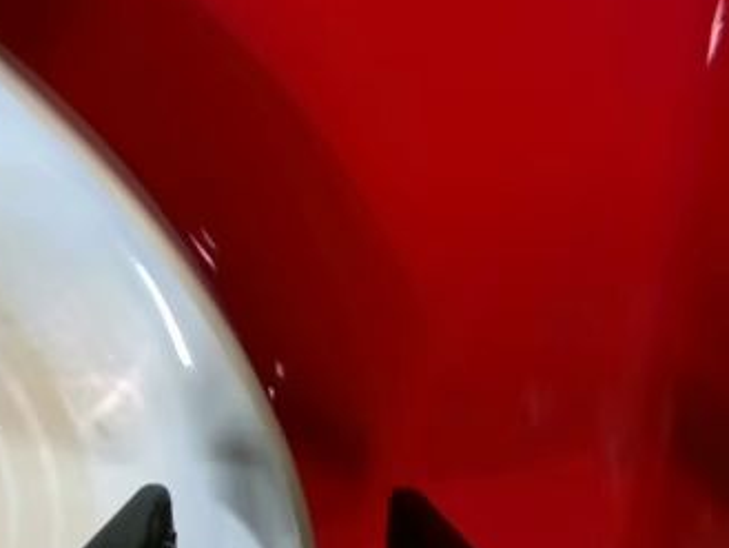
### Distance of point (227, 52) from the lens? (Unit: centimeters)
That's 7.7 cm.

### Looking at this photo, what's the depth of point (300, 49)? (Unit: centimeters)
Point (300, 49) sits about 7.7 cm away.

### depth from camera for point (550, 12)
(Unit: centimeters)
7.6 cm.

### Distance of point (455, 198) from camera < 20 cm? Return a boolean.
True

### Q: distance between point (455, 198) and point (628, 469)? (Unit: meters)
They're about 0.048 m apart.

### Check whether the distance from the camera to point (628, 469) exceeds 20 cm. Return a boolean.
False

